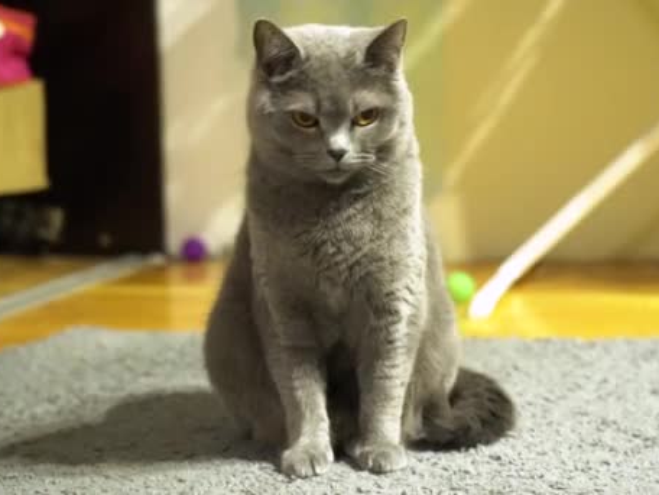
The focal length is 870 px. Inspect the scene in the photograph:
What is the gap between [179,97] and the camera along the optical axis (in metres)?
2.68

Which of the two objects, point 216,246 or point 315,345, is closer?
point 315,345

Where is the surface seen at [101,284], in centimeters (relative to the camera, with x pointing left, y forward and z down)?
(63, 241, 10)

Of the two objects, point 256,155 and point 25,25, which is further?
point 25,25

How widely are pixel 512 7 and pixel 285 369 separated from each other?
1.70m

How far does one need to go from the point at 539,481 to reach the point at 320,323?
12.9 inches

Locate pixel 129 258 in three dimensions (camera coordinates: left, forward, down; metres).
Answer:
(0.62, 2.72, 0.03)

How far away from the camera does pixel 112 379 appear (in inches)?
60.5

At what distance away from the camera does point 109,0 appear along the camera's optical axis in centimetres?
263

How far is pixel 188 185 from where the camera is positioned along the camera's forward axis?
2.71 meters

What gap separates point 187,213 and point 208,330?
1.55 metres

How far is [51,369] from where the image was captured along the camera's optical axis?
1.59 meters

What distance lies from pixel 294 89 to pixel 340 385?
40cm

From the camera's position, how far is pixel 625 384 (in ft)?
4.65

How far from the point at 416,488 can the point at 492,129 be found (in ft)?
5.50

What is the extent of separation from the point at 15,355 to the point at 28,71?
3.65 ft

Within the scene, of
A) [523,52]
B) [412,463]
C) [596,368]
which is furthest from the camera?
[523,52]

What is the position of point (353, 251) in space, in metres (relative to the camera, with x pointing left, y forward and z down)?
(-0.03, 1.06, 0.00)

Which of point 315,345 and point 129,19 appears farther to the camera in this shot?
point 129,19

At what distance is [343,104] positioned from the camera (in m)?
1.02

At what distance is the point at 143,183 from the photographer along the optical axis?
2712 mm

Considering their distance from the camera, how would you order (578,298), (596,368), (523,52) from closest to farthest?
(596,368) < (578,298) < (523,52)

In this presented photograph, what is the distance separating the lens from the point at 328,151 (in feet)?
3.34
